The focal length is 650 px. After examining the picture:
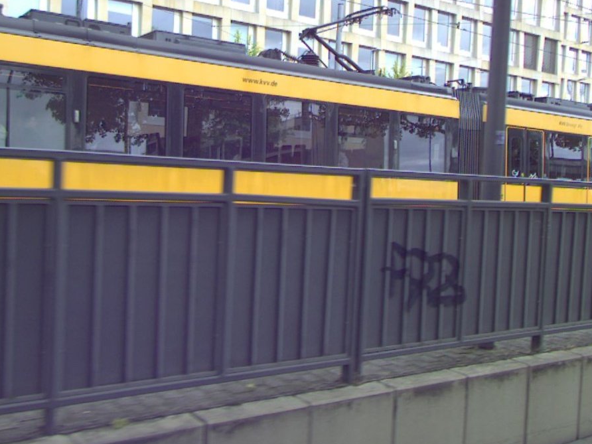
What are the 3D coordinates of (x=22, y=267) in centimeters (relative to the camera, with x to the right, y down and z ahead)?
(-92, 15, 211)

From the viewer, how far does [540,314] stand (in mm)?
4035

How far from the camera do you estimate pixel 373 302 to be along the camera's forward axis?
124 inches

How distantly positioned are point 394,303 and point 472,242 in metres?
0.60

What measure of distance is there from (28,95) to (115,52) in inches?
76.8

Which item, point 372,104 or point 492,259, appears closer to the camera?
point 492,259

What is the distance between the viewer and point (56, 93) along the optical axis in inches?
443

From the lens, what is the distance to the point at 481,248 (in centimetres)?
362

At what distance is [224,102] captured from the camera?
46.7ft

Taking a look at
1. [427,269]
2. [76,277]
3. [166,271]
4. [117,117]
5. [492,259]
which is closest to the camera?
[76,277]

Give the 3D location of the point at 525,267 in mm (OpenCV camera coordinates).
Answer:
(1282, 241, 3892)

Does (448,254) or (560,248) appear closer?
(448,254)

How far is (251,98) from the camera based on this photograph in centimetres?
1208

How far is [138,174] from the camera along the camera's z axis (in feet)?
35.0

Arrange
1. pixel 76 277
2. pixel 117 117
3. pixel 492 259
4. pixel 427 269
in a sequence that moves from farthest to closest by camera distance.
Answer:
1. pixel 117 117
2. pixel 492 259
3. pixel 427 269
4. pixel 76 277

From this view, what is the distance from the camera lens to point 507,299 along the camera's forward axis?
12.5ft

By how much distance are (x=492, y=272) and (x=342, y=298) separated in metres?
1.09

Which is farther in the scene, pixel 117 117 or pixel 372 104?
pixel 372 104

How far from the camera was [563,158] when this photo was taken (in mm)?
19076

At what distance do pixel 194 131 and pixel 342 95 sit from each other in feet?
10.6

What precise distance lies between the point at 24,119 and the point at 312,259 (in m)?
8.14

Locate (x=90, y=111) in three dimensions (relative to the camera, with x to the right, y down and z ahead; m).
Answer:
(-3.80, -1.97, 11.68)

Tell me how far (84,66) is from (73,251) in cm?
854
